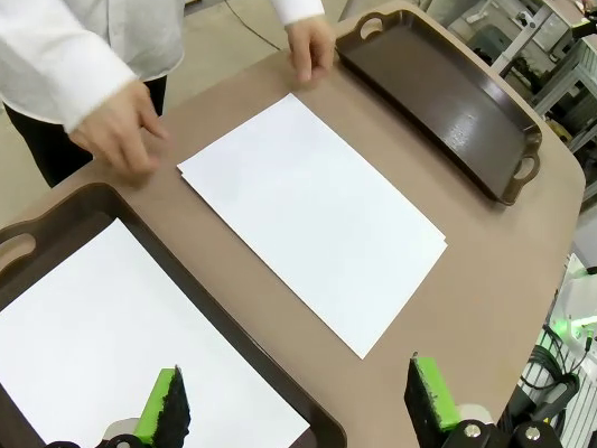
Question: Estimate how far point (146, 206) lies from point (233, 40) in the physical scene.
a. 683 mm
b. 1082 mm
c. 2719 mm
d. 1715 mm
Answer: d

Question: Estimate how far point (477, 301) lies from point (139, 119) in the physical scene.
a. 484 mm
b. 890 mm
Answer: a

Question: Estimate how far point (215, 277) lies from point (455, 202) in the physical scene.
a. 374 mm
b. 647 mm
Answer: a

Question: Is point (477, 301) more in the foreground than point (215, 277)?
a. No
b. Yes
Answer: a

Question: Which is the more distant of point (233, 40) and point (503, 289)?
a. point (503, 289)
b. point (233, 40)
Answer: b

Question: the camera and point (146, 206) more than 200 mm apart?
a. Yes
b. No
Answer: a

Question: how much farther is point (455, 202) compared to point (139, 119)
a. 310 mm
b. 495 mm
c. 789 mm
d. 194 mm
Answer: d

